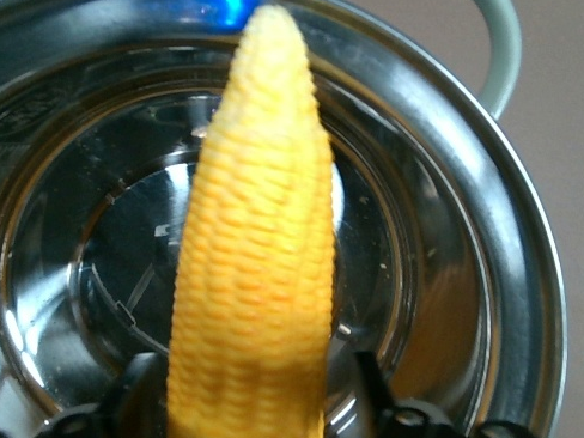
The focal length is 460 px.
Depth estimate for the corn at pixel 255,257, please. Report lengths in millimetres.
About 132 mm

Depth estimate for the spot at pixel 98,289, please. Report lengths in millimetres.
About 246 mm

Depth estimate for the spot at pixel 529,317, please. Report lengths in millimetres.
About 152 mm

Depth estimate for the spot at pixel 315,268, please. Report lengths in millimetres.
About 139 mm

Depth estimate for the spot at pixel 561,225, please. Report lengths in millimetres.
About 288 mm

